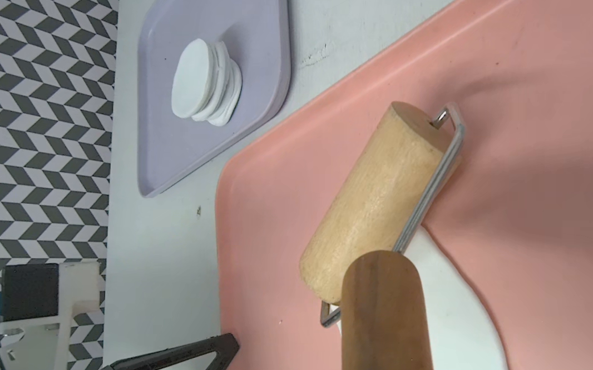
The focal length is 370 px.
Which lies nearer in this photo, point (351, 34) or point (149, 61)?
point (351, 34)

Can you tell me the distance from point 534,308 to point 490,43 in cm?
11.7

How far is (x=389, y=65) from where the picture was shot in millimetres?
216

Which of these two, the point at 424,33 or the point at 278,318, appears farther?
the point at 278,318

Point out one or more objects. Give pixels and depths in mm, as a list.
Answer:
- wooden roller (372,201): 166 mm

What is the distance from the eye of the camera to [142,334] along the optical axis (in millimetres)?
487

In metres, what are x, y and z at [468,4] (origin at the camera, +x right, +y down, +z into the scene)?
(0.085, -0.082, 0.176)

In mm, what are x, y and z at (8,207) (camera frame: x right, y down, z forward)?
(-414, 37, 645)

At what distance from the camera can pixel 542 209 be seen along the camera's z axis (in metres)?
0.141

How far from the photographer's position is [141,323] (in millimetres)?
494

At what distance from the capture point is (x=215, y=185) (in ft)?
1.241

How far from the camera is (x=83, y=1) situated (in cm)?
73.3

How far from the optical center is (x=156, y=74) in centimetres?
53.1

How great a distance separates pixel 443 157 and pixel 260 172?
0.623ft

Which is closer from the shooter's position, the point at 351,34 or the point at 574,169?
the point at 574,169

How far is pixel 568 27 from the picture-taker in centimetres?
14.3

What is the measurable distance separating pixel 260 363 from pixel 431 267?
172 mm

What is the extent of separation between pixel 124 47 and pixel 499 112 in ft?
2.126
